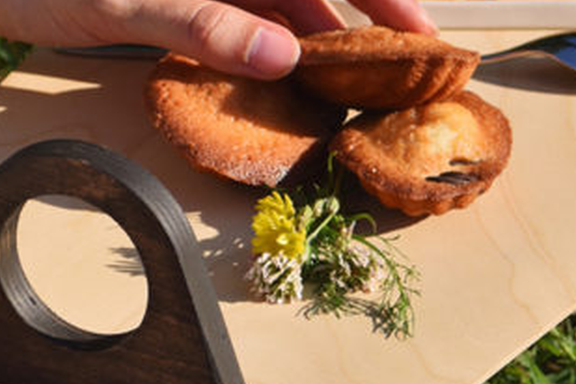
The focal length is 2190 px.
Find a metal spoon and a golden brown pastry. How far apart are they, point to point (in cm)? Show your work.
Metal spoon: pixel (562, 49), depth ≈ 72.3 cm
Golden brown pastry: pixel (239, 123), depth ≈ 67.1 cm
Difference across the image ≈ 11.1 cm
Depth difference = 72.3 − 67.1 = 5.2 cm
Distance = √(difference across the image² + depth difference²) = √(11.1² + 5.2²) = 12.3 cm
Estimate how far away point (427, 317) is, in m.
0.623
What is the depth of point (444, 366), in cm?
60.6
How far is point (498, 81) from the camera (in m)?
0.723
